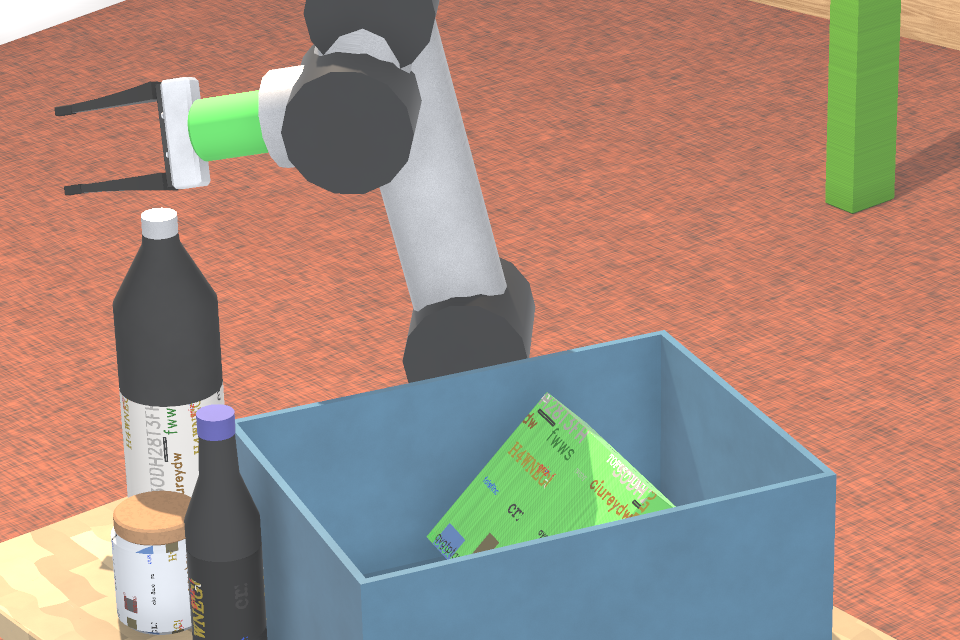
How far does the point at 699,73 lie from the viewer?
18.495 feet

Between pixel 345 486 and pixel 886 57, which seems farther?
pixel 886 57

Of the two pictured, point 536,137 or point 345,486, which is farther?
point 536,137

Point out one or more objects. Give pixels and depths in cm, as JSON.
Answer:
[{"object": "bottle", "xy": [223, 539], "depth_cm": 242.5}]

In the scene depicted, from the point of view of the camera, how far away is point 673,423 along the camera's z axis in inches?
105.42

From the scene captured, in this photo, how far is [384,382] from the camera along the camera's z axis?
14.734ft

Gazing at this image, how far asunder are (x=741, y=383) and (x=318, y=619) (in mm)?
2128

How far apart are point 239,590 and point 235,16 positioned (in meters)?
3.639

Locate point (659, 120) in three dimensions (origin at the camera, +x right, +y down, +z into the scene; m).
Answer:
(0.314, -0.349, 5.426)

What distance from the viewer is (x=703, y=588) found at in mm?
2414

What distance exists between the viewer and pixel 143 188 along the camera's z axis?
2671 mm

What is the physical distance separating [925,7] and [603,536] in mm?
3537

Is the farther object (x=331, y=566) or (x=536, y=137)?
(x=536, y=137)

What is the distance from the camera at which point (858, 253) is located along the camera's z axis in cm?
487.6

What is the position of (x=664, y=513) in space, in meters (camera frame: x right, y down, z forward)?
(0.141, 0.148, 2.372)

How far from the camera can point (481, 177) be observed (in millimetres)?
5203

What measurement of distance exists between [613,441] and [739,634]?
0.296 meters

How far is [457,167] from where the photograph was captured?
2661 millimetres
